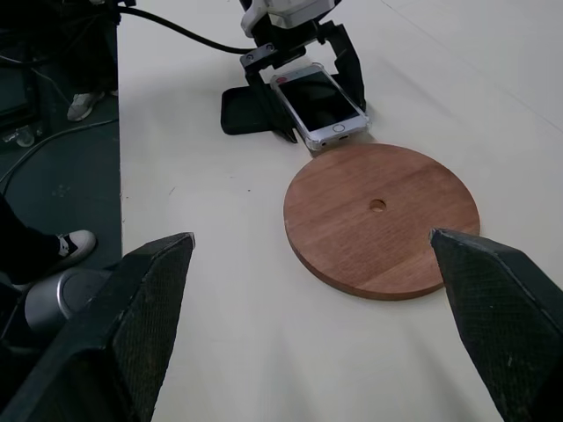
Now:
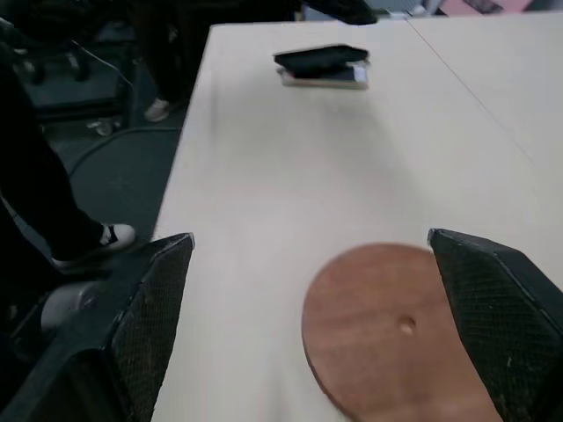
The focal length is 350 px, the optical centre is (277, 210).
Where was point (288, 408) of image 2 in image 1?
[295, 299]
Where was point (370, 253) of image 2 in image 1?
[331, 158]
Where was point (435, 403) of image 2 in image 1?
[414, 257]
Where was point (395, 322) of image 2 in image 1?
[367, 206]
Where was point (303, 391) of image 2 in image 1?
[304, 283]
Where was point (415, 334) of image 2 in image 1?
[386, 210]
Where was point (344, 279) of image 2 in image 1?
[314, 184]
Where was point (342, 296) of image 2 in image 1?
[316, 198]
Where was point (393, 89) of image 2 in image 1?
hidden
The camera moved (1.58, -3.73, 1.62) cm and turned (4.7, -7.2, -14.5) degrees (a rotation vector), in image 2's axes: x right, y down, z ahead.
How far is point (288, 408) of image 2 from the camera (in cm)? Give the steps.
Same point in image 1: (295, 299)
Lens distortion: small
Corrected for the turn = (295, 299) rotated by (-4.7, 7.2, 14.5) degrees = (313, 339)
Disparity in y = 339 - 408 = -69 px
Pixels from centre = 339 - 210 = 129 px
Depth = (focal length * move down - pixels from centre * move ahead) / disparity = (350 * (-3.73) - 129 * 1.62) / (-69) = (-1305.5 - 208.98) / (-69) = -1514.48 / (-69) = 21.9 cm
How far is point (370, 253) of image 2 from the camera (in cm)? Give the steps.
Same point in image 1: (331, 158)
Lens distortion: small
Corrected for the turn = (331, 158) rotated by (-4.7, 7.2, 14.5) degrees = (384, 207)
Disparity in y = 207 - 253 = -46 px
Pixels from centre = 207 - 210 = -3 px
Depth = (focal length * move down - pixels from centre * move ahead) / disparity = (350 * (-3.73) - (-3) * 1.62) / (-46) = (-1305.5 - (-4.86)) / (-46) = -1300.64 / (-46) = 28.3 cm
